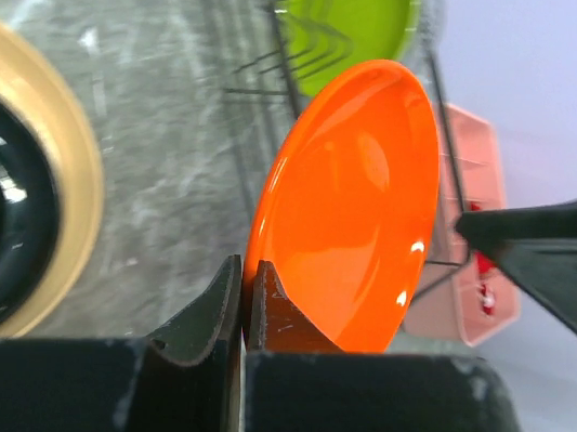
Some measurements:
(1) Please compute the straight-line distance between the spot at pixel (221,240) and the spot at pixel (337,92). (in cm) Round it. Format: JSON
Solution: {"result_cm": 23}
(2) Please compute the straight-line distance between the spot at pixel (315,213) and the spot at pixel (96,287). (in cm) Round it. Format: JSON
Solution: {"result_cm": 17}
(3) Please compute the straight-line distance between the spot at pixel (20,57) and the spot at pixel (48,121). (in cm) Round it. Format: JSON
Solution: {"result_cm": 4}
(4) camera to the spot at pixel (315,213) longer than camera to the spot at pixel (337,92)? Format: JSON
Solution: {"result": true}
